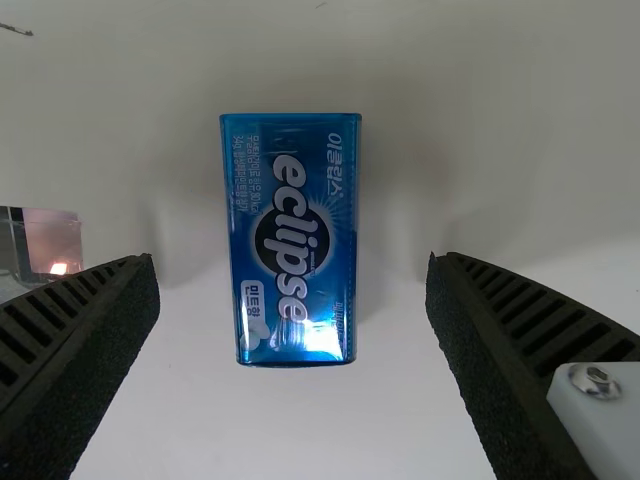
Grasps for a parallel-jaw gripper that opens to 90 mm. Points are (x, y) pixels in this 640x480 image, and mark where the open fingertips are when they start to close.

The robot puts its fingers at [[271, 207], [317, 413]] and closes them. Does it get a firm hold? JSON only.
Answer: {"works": false, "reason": "finger_hits_object"}

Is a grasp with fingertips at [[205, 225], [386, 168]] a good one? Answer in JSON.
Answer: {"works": true}

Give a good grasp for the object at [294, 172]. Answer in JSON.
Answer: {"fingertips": [[205, 236], [385, 235]]}

